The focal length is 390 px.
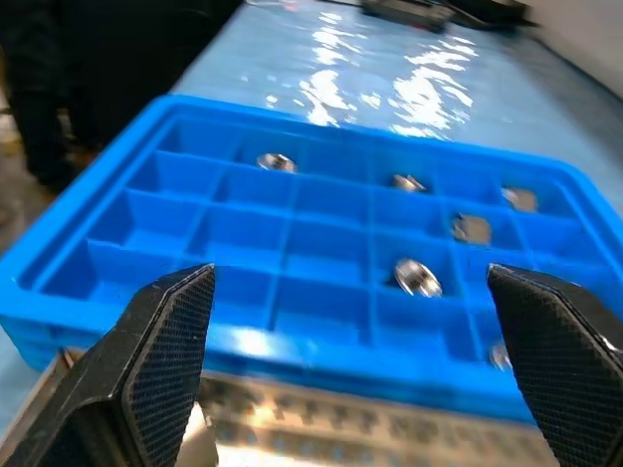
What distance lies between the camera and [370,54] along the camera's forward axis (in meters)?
0.68

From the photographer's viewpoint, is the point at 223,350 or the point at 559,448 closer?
the point at 559,448

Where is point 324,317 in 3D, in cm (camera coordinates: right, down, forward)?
(0.8, 4.9, 22.9)

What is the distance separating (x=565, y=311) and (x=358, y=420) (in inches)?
5.47

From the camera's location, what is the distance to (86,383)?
0.183 feet

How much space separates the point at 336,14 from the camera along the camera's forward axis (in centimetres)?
86.4

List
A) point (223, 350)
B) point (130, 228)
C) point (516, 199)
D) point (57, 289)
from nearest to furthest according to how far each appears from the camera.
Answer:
point (223, 350)
point (57, 289)
point (130, 228)
point (516, 199)

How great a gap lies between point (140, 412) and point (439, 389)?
0.466 feet

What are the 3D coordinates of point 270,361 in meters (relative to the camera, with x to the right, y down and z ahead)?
(-0.018, 0.054, 0.164)

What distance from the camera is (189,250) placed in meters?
0.24

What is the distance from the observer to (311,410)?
0.18 m

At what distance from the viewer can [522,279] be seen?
87mm

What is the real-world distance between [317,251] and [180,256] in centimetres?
9.0

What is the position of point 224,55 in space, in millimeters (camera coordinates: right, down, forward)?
(-133, -271, 589)

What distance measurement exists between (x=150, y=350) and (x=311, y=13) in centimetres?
92.7

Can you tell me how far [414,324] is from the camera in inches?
9.11

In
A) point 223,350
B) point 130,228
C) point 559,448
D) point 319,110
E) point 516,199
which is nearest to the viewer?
point 559,448

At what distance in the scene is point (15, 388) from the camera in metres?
0.18

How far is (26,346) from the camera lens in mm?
173

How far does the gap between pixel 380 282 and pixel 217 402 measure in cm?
12.4

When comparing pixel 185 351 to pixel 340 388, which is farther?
pixel 340 388

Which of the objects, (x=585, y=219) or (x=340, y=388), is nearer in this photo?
(x=340, y=388)

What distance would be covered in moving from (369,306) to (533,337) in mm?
142
